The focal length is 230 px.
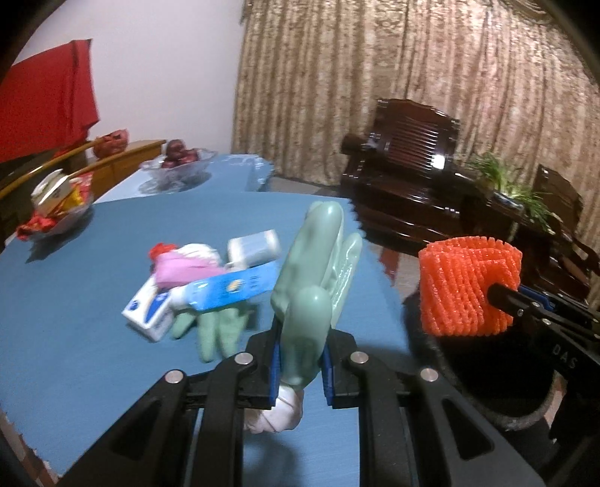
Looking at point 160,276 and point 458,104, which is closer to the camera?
point 160,276

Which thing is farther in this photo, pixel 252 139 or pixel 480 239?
pixel 252 139

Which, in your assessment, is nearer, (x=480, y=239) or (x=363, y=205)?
(x=480, y=239)

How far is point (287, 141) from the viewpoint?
2148 millimetres

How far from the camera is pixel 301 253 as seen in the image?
0.104m

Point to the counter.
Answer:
(75, 300)

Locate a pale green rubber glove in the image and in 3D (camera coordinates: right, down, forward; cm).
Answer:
(315,277), at (0.7, 1.0, 10.3)

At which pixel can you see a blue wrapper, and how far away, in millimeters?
(233, 289), 246 millimeters

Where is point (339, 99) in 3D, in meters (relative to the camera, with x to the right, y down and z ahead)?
(0.365, -1.443, 1.755)

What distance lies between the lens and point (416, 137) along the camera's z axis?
58.11 inches

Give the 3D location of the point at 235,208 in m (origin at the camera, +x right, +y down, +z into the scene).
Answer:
(-0.154, -0.111, 0.523)

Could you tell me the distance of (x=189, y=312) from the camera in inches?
9.75

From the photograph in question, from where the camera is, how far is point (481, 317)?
13.1cm

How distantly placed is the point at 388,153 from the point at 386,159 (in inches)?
2.32

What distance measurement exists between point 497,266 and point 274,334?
0.573ft

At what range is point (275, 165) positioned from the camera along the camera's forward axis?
2330 mm

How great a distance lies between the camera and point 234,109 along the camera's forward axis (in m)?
2.157

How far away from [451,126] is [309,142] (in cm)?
135.0

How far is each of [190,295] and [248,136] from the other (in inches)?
98.01

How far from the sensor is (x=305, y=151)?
7.050ft

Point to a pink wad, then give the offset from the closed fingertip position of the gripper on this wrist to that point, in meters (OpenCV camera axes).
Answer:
[180, 270], offset (-0.147, -0.016, 0.126)
